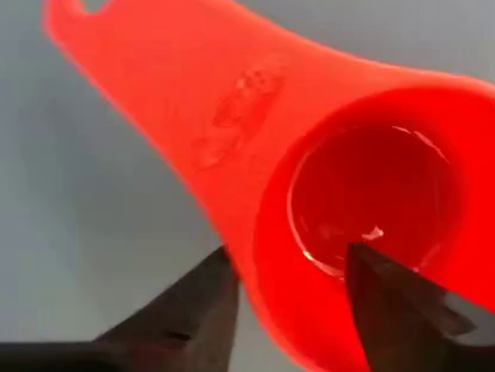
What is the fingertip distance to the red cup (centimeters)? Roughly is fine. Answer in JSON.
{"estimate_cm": 4}
